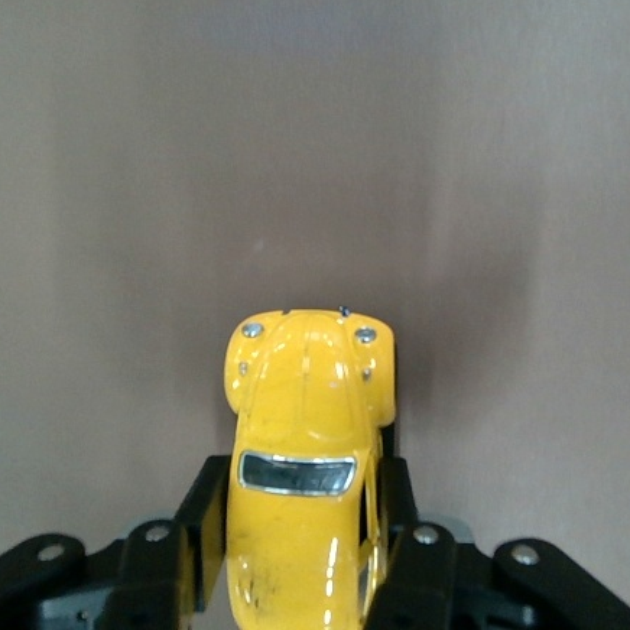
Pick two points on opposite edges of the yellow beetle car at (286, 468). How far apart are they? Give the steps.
Physical size ≈ 3.5 cm
Edge pixels: (231, 468), (376, 468)
Size in pixels = 376 - 231 = 145 px
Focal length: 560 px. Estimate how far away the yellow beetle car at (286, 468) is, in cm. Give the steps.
Distance = focal length × physical size / size in pixels = 560 × 3.5 / 145 = 13.5 cm
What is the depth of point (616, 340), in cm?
14.9
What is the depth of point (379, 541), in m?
0.137
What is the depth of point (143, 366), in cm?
17.0
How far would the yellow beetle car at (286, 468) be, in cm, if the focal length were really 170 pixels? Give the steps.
Distance = focal length × physical size / size in pixels = 170 × 3.5 / 145 = 4.1 cm
